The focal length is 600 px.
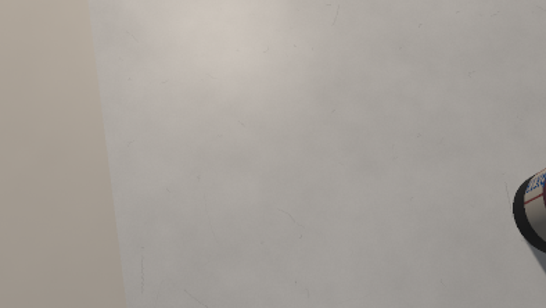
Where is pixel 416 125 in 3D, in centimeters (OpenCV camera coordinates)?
(7.5, -1.5, 32.0)

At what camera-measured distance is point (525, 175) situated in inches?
12.27

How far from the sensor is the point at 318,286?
11.67 inches

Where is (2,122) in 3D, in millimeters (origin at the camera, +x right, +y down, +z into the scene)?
(-151, -17, 323)

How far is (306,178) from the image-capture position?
0.312 metres

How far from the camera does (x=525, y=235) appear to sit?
30.0 centimetres

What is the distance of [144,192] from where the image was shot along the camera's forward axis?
0.310 metres

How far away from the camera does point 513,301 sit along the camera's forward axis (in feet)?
0.966

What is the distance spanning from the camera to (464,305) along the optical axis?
0.294 m

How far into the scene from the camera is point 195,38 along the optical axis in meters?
0.335

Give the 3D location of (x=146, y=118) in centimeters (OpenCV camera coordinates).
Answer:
(-7.0, -1.9, 32.2)

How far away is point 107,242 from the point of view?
30.4 cm
